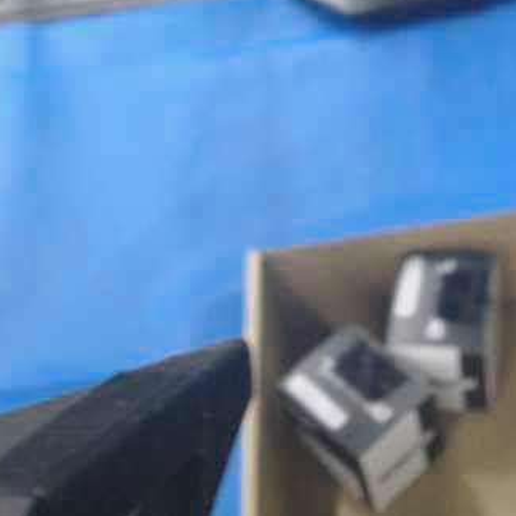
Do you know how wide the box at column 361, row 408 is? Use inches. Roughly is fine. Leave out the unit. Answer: 3
